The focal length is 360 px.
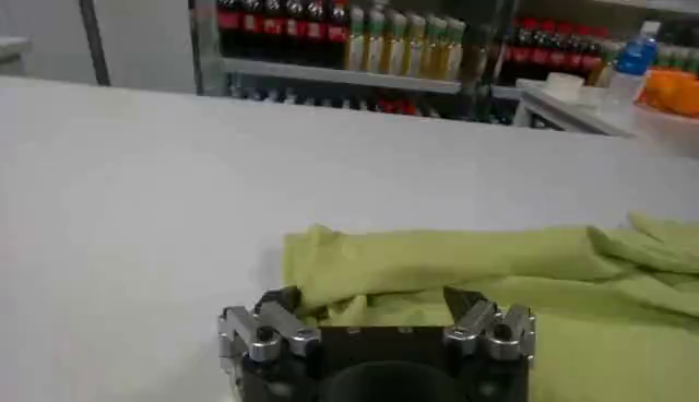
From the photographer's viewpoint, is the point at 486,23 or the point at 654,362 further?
the point at 486,23

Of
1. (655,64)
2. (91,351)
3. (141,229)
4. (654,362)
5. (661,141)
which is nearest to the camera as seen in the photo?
(91,351)

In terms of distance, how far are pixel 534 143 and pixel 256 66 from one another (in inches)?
37.99

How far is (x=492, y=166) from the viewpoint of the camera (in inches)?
19.30

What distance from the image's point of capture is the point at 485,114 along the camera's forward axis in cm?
130.3

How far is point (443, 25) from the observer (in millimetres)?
1252

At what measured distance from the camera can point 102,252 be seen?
0.259 m

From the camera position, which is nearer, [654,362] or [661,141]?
[654,362]

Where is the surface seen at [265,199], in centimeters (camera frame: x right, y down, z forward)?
(-8.2, -0.6, 35.0)

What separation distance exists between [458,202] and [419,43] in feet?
3.445

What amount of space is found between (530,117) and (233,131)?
107.8 cm

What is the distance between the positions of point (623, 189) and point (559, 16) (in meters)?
1.373

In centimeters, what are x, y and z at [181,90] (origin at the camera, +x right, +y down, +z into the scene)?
(-84.7, -57.9, 179.9)

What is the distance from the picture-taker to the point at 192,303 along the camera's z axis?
0.752 ft

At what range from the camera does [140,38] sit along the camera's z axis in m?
1.678

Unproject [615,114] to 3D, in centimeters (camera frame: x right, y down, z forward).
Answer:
(67.2, -23.2, 90.7)

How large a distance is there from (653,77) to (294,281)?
126.6 cm

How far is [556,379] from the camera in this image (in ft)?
0.686

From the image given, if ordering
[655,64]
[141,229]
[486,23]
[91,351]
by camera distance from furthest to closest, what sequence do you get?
[655,64]
[486,23]
[141,229]
[91,351]

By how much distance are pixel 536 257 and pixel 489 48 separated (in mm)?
1105

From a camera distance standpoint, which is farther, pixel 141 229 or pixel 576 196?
pixel 576 196

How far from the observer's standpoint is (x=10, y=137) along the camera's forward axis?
0.403 metres

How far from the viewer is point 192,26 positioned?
1.086 metres
